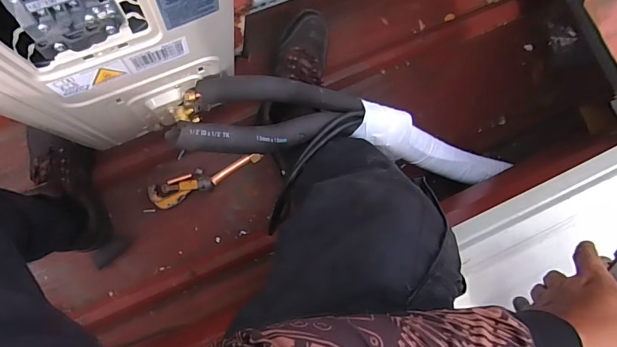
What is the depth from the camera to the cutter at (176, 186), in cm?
85.2
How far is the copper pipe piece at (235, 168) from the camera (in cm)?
57.7
